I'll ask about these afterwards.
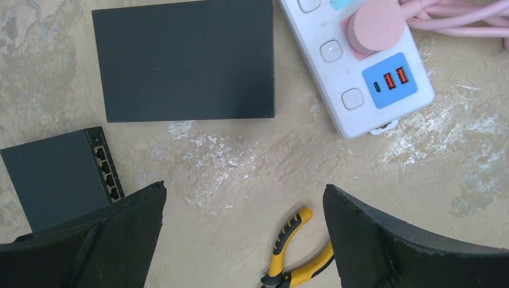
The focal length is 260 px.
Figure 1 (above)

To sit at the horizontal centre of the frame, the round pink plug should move left.
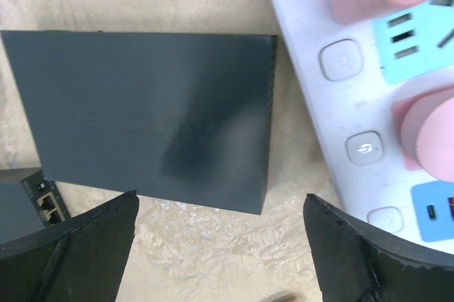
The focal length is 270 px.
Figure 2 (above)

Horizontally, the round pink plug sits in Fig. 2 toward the right.
